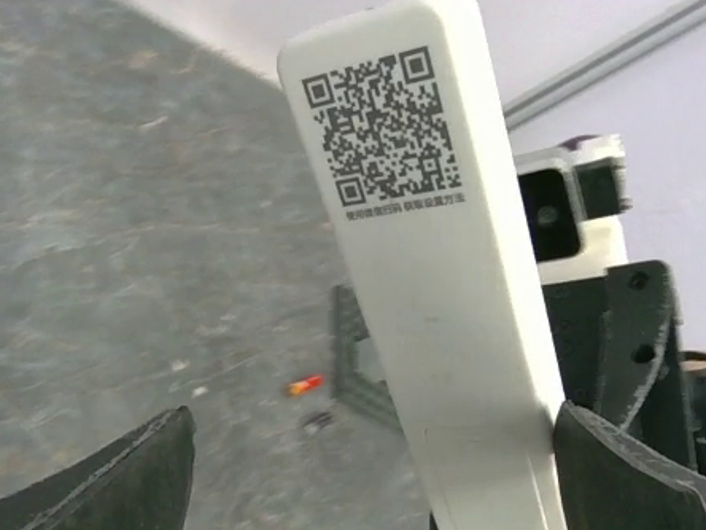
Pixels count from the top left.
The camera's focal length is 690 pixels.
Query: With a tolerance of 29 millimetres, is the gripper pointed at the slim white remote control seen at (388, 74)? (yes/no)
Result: No.
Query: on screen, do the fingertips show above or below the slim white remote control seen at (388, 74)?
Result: Below.
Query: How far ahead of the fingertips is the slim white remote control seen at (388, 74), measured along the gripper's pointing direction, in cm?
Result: ~3.0 centimetres.
